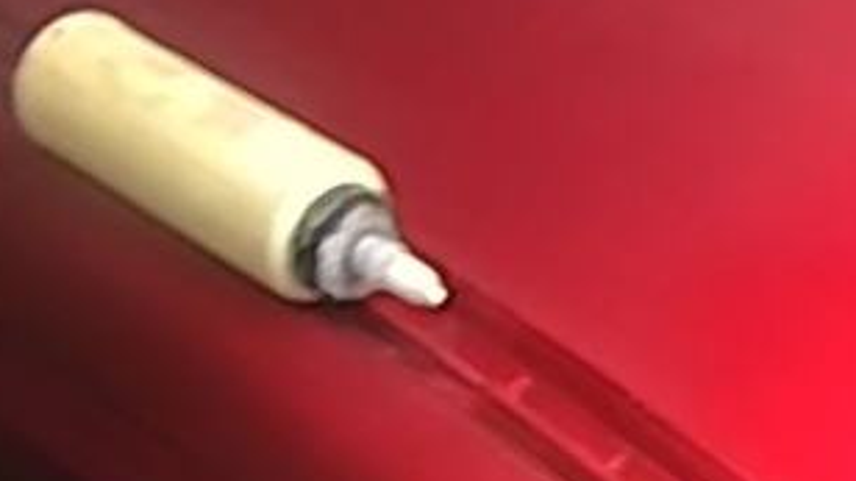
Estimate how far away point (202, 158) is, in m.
0.62
